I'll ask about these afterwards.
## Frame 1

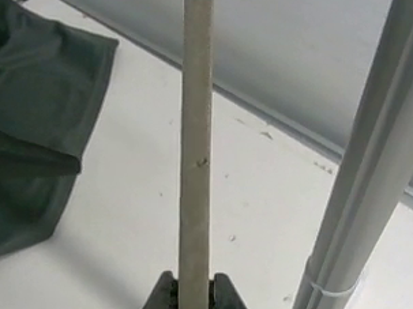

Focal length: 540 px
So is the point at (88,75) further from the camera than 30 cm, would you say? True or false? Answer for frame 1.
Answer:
True
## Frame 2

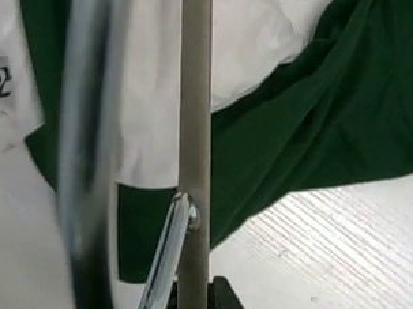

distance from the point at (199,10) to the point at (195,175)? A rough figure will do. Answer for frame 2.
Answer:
Best guess: 4 cm.
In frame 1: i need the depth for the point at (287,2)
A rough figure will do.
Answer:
It's roughly 62 cm from the lens.
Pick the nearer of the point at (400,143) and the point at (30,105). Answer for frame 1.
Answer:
The nearer one is the point at (400,143).
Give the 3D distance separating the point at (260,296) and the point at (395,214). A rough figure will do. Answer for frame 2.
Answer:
11 cm
